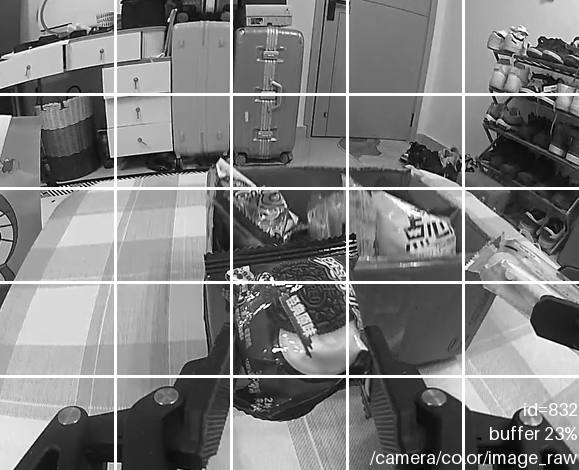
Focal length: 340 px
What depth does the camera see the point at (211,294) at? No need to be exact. 17 cm
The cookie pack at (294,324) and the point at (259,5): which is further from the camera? the point at (259,5)
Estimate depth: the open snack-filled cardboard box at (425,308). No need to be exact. 19 cm
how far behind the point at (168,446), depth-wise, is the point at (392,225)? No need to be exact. 15 cm
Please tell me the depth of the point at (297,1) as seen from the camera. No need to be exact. 190 cm
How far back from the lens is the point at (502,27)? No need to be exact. 161 cm
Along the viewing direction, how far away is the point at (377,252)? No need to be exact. 21 cm
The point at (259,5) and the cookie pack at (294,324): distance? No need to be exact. 190 cm
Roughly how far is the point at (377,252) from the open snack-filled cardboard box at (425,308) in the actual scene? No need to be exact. 5 cm
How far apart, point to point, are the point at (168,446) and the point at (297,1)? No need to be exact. 247 cm
